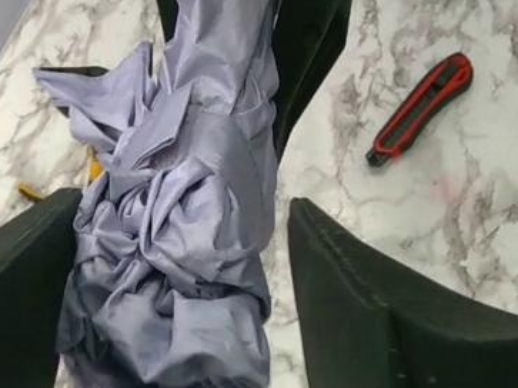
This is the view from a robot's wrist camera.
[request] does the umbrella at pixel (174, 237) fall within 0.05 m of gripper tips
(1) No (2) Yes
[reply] 2
